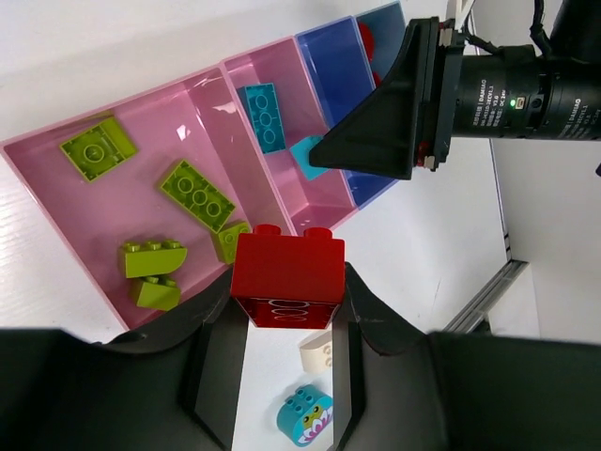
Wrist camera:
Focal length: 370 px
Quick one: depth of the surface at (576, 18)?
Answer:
Approximately 203 mm
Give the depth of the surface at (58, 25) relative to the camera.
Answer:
Approximately 266 mm
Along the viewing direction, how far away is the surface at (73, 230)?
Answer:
Approximately 278 mm
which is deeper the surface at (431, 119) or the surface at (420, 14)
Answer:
The surface at (420, 14)
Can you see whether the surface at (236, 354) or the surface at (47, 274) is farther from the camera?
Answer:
The surface at (47, 274)
